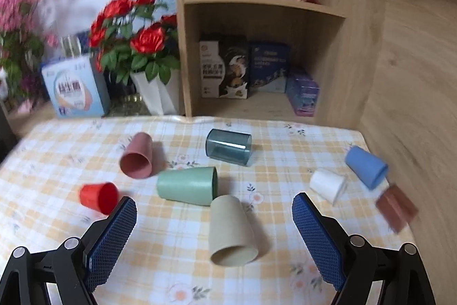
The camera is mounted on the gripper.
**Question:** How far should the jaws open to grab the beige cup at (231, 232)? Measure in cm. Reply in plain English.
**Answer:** Edge to edge, the beige cup at (231, 232) spans 6.5 cm.

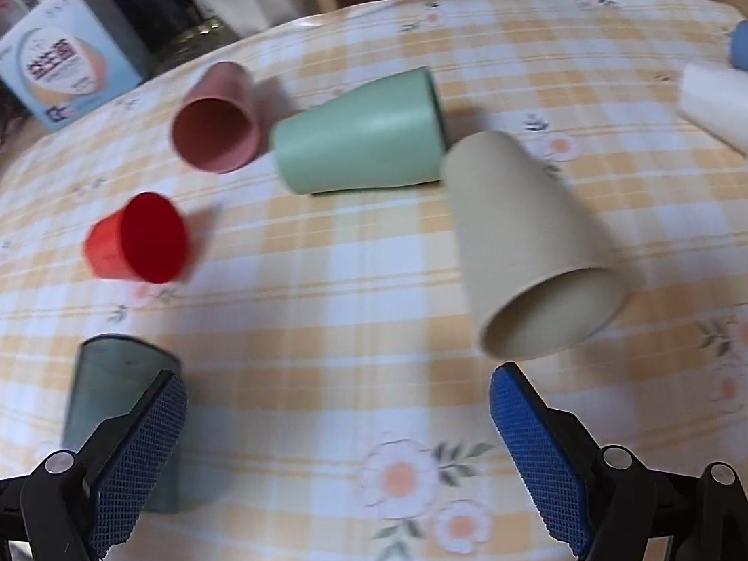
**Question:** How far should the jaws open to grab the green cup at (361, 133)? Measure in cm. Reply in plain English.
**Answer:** Edge to edge, the green cup at (361, 133) spans 6.2 cm.

